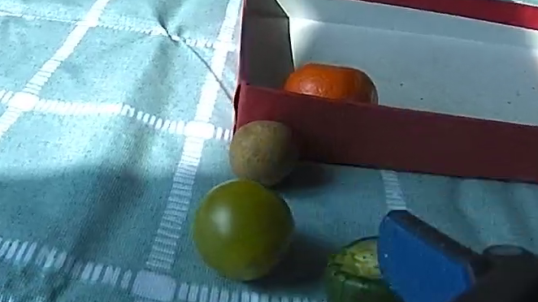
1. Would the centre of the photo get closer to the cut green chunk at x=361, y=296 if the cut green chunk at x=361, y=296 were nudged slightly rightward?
no
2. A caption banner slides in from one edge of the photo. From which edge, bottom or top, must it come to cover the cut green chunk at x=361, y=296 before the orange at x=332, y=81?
bottom
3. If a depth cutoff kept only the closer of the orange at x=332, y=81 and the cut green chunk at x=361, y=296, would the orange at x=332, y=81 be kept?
no
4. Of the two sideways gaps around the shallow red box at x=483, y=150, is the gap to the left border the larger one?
yes
